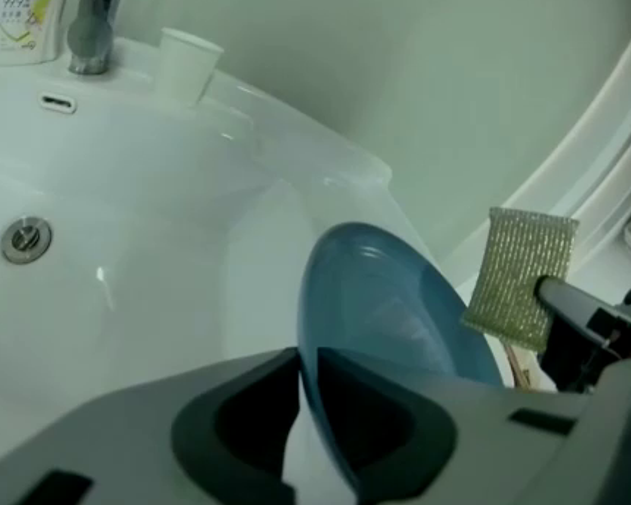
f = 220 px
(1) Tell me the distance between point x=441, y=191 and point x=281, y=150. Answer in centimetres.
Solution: 62.4
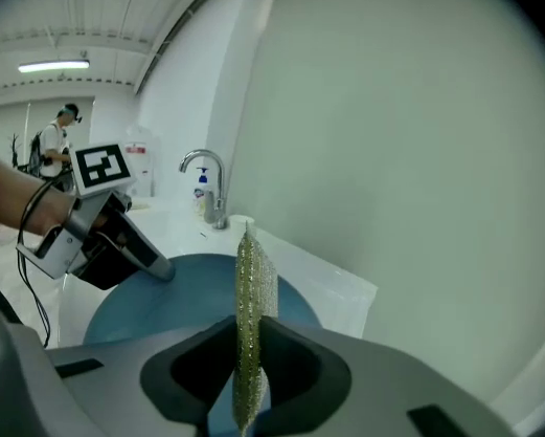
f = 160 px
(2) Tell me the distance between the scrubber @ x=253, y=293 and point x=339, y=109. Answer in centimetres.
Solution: 60.3
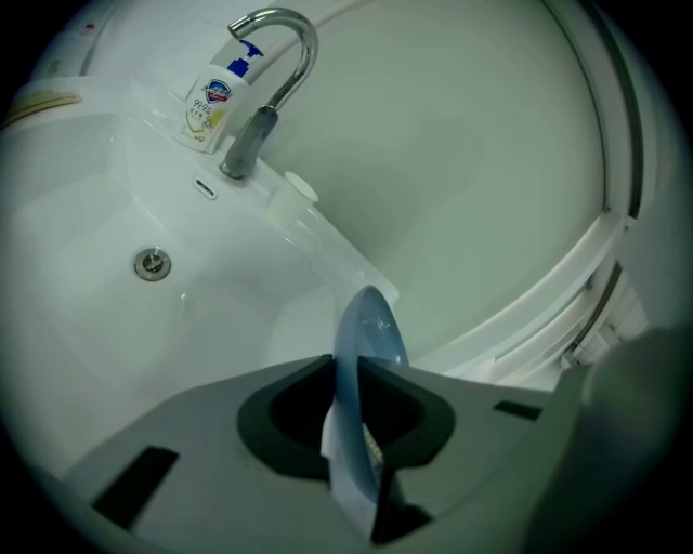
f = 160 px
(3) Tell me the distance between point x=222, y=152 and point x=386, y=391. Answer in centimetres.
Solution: 42.8
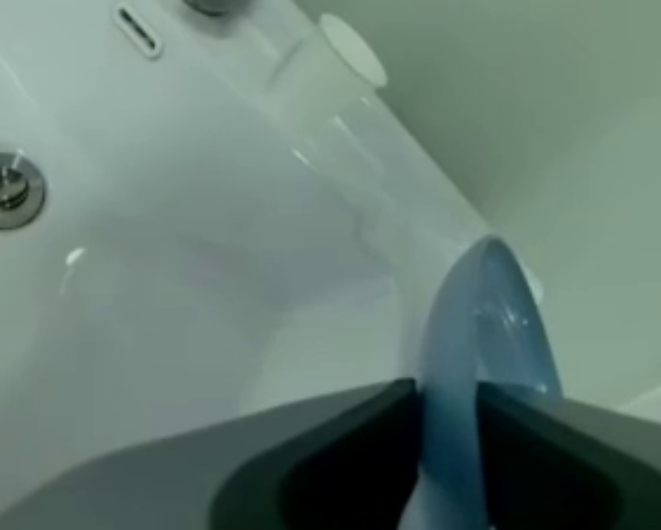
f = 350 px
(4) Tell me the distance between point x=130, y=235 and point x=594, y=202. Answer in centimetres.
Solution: 61.2
